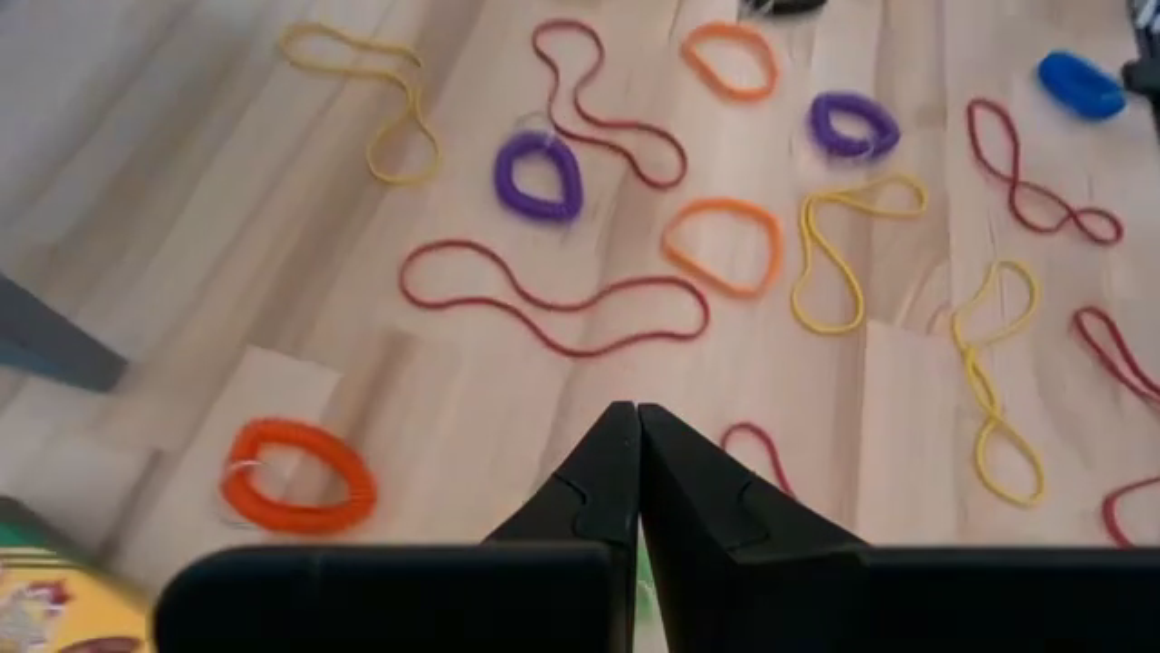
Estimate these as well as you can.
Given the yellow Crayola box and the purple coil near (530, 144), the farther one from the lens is the purple coil.
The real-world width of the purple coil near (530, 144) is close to 4.4 cm.
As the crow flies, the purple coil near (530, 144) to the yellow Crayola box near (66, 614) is 26.3 cm.
